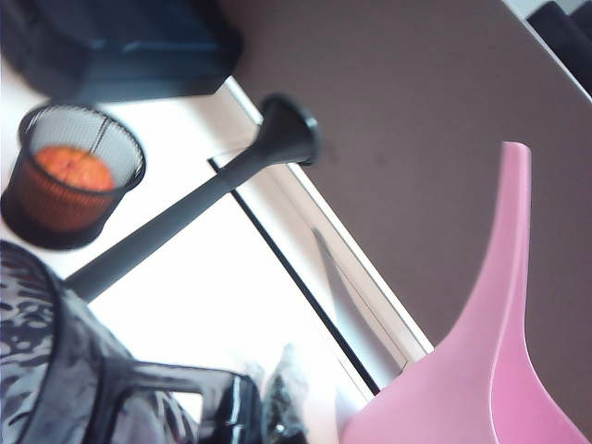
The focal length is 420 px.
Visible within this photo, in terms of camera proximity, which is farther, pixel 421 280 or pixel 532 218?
pixel 421 280

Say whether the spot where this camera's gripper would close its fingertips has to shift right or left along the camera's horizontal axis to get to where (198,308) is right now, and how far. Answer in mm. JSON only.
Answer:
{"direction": "left", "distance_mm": 95}

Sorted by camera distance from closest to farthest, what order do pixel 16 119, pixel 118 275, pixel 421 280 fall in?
pixel 118 275 < pixel 16 119 < pixel 421 280

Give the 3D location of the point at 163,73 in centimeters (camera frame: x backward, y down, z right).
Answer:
(-54.4, -18.9, -17.8)

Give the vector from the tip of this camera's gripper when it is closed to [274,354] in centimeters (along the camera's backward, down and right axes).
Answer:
(-35.6, 10.7, -2.0)

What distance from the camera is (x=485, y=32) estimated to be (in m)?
0.459

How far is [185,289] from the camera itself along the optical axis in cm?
43.1

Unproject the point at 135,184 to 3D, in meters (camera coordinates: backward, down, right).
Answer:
(-0.355, -0.030, -0.139)

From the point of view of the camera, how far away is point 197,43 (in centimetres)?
56.0

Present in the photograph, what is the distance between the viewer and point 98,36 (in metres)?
0.441

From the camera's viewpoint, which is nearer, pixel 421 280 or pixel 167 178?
pixel 167 178

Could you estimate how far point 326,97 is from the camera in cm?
57.9

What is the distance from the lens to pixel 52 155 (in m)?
0.352

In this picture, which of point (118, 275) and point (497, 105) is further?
point (497, 105)

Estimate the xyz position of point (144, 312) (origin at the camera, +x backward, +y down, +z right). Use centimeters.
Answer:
(-39.0, 8.5, -14.5)

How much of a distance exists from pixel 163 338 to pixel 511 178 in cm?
32.6

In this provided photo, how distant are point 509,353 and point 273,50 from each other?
19.02 inches

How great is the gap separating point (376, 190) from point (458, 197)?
10.9 cm

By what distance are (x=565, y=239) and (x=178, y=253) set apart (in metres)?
0.416

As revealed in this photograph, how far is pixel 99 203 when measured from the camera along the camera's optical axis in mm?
352

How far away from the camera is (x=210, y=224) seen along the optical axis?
500 mm

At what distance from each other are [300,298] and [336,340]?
0.069m

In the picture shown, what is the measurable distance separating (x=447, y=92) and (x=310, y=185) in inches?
9.63

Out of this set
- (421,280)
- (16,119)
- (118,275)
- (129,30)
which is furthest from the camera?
(421,280)

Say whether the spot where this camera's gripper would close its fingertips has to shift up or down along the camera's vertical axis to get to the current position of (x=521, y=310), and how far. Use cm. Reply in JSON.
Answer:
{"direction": "down", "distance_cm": 3.9}

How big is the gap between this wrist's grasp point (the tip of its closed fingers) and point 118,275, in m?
0.215

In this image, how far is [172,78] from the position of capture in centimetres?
56.5
